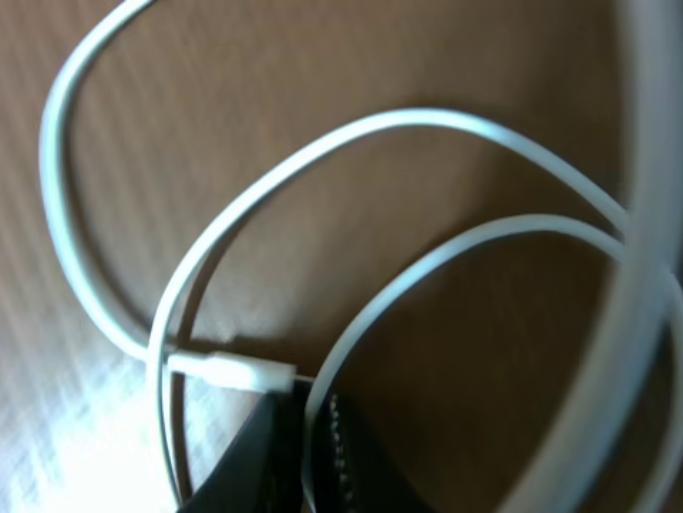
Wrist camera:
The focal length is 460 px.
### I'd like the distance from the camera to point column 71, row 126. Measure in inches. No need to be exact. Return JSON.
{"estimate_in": 4}

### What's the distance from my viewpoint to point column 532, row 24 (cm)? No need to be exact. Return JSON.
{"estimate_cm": 10}

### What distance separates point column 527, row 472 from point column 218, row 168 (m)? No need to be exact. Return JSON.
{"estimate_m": 0.09}

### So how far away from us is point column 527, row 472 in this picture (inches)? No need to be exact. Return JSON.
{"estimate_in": 4}

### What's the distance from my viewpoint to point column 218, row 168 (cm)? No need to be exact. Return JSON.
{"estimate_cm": 10}

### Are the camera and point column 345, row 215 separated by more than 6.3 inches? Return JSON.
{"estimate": false}

